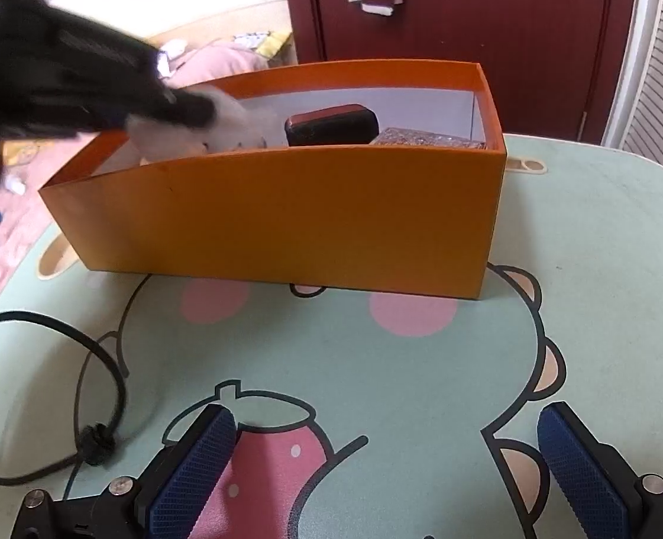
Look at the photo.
**Which one is closer up, the spot at pixel <457, 301> or the spot at pixel <273, 63>? Tell me briefly.**
Closer: the spot at pixel <457, 301>

**Which one is closer up, the spot at pixel <650, 250> or the spot at pixel <421, 183>? Tell me briefly.**
Closer: the spot at pixel <421, 183>

**Which one is closer up, the spot at pixel <277, 27> or the spot at pixel <335, 418>? Tell me briefly.**
Closer: the spot at pixel <335, 418>

**From this vantage point, how far off is the spot at pixel <285, 307>? Tell me briefly.**
That's 6.2 inches.

**What distance separates the spot at pixel <273, 63> from the spot at pixel <285, 307>? Tell me briefly.**
It comes to 31.1 inches.

**Distance of the spot at pixel <277, 27> relative to the spot at pixel <335, 418>? Tell me briefly.**
Somewhere around 37.3 inches.

